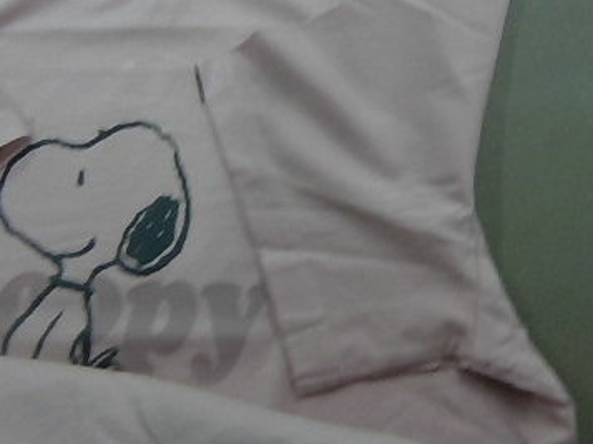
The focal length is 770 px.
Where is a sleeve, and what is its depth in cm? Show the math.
Location: (347, 113)
Edges: (208, 112), (477, 146)
Size in pixels = sqrt((477 - 208)**2 + (146 - 112)**2) = 271 px
Physical size ~ 13.8 cm
Depth = focal length * physical size / size in pixels = 770 * 13.8 / 271 = 39.2 cm
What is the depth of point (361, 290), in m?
0.35
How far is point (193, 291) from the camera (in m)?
0.36
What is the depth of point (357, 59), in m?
0.39
